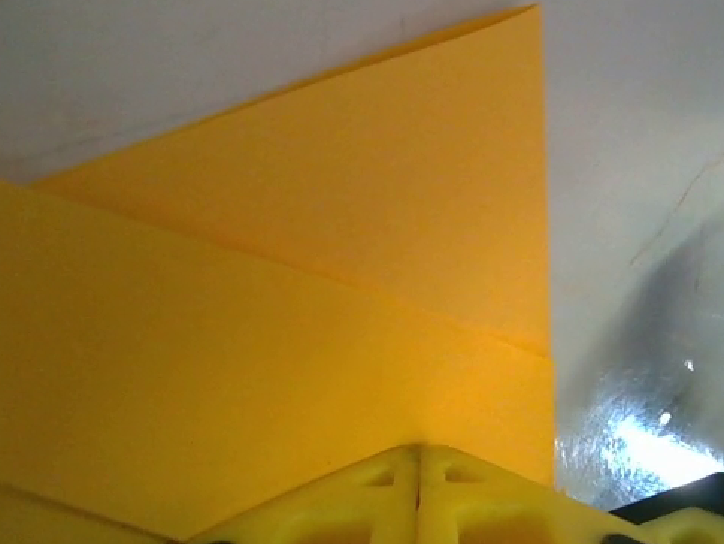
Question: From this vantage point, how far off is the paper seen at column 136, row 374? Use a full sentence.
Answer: The paper seen at column 136, row 374 is at a depth of 5.7cm.

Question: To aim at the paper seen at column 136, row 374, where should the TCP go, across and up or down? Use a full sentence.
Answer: Aiming the tool tip at the paper seen at column 136, row 374 without moving forward requires 2.8cm left and 3.7cm up.

